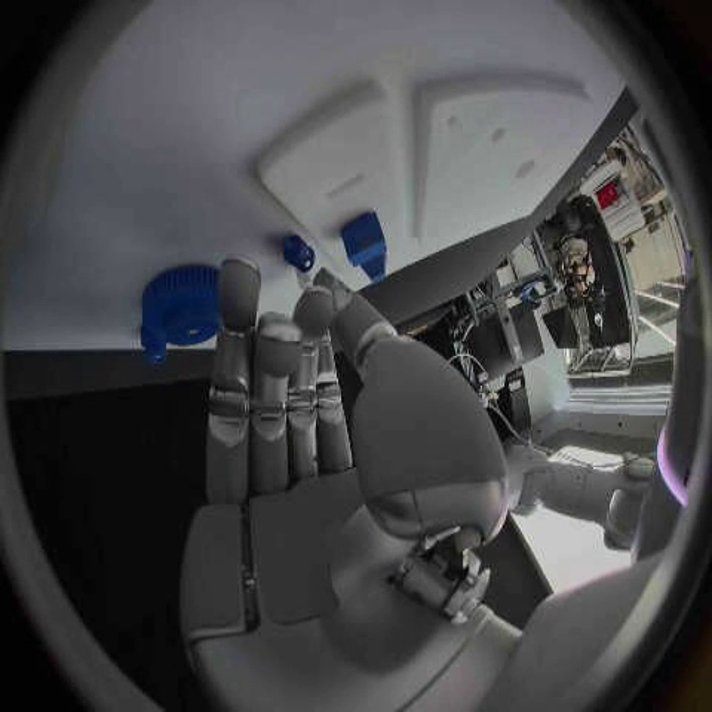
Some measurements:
Input: What depth would a depth sensor at the camera report for pixel (380, 267) in meters? A rough figure will do. Just the number.
Output: 0.13
Input: I need to know: is pixel (470, 261) over 0.6 m from the camera? Yes or no?
Output: no
Input: Report the depth value at pixel (196, 220). [meters] A rough figure will do. Just the number.
Output: 0.06
Input: How far does pixel (183, 361) sit from pixel (196, 220) in meters? A rough figure will do. Just the number.
Output: 0.22
